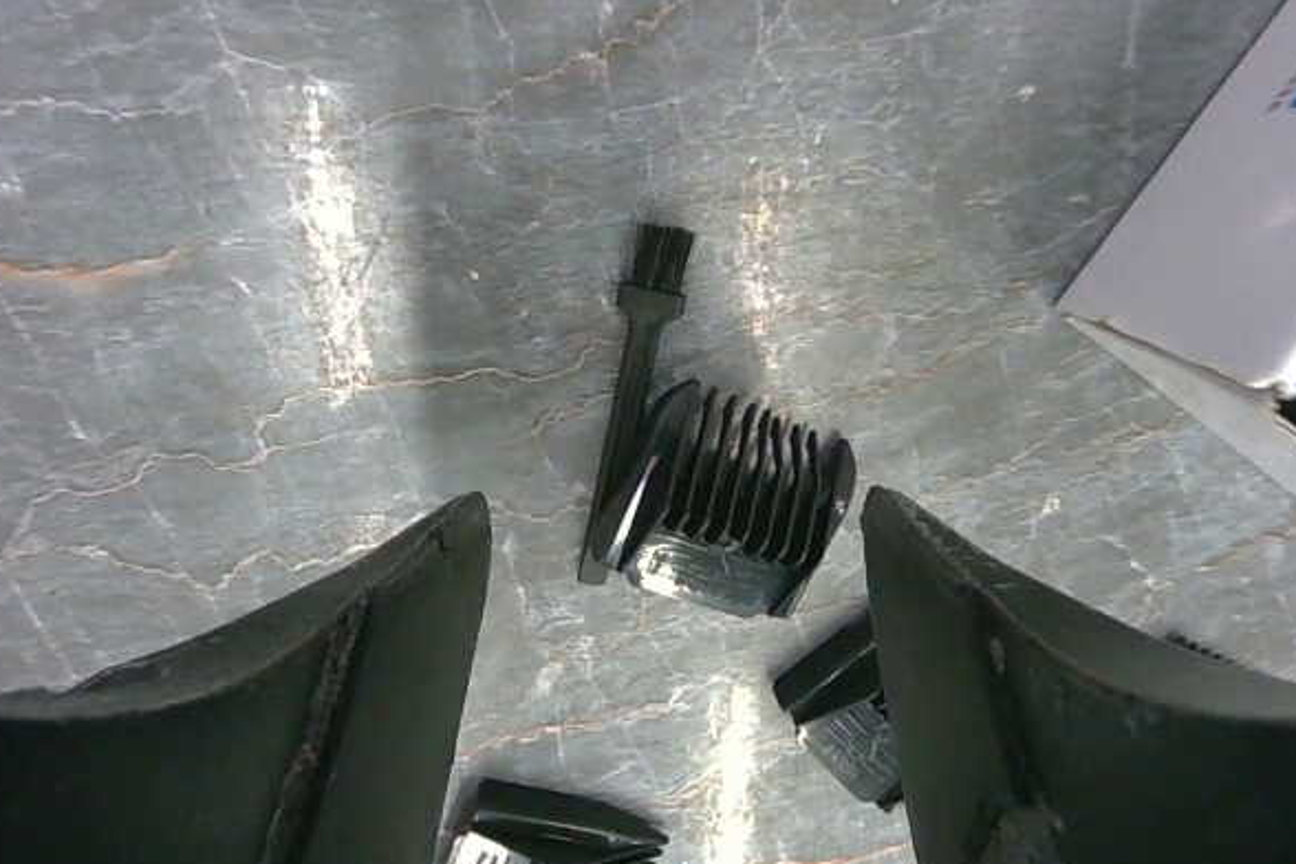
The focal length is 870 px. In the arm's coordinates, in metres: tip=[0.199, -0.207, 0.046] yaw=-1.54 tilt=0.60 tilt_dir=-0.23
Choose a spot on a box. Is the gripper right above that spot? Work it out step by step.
Box: at (1233, 281)
Spot straight below the gripper: (652, 455)
Error right in the image ≈ 0.097 m
Error up in the image ≈ 0.038 m
Image right, in the arm's axes = (cos(yaw), sin(yaw)) = (cos(-1.54), sin(-1.54)) = (0.031, -1.000)
Image up, in the arm's axes = (-sin(yaw), cos(yaw)) = (1.000, 0.031)
Move = error right · image right + error up · image up = 0.097 · (0.031, -1.000) + 0.038 · (1.000, 0.031) = (0.041, -0.096) m
Goal = tip + move = (0.199, -0.207) + (0.041, -0.096) = (0.240, -0.303) m
Distance to move = √(0.041² + (-0.096)²) = 0.104 m
Lined up (within 0.02 m)? 0.104 ≥ 0.02, so no
